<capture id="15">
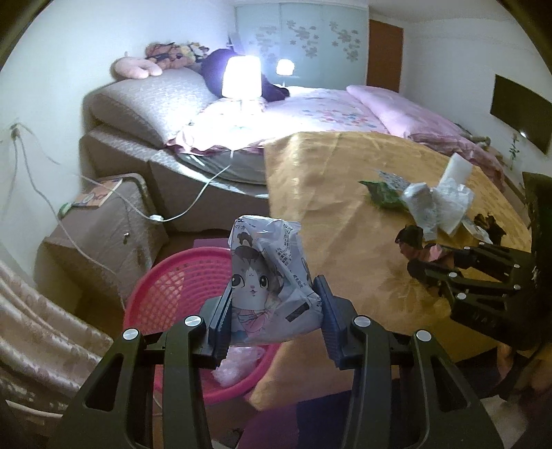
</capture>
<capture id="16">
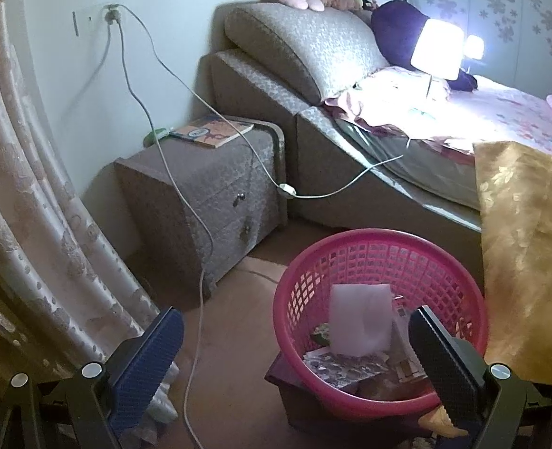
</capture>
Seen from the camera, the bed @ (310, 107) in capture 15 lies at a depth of 123.5 cm.
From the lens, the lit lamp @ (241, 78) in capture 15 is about 69.6 cm away.
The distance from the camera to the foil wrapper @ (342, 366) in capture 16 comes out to 28.6 cm.
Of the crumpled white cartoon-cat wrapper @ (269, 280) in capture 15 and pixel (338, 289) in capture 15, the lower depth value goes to the crumpled white cartoon-cat wrapper @ (269, 280) in capture 15.
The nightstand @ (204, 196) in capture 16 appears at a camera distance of 78.0 cm.
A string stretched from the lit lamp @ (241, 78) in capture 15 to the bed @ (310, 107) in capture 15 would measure 68.1 cm.
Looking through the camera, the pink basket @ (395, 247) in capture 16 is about 31.8 cm away.
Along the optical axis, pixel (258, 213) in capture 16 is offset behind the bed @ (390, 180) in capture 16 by 14.6 cm.
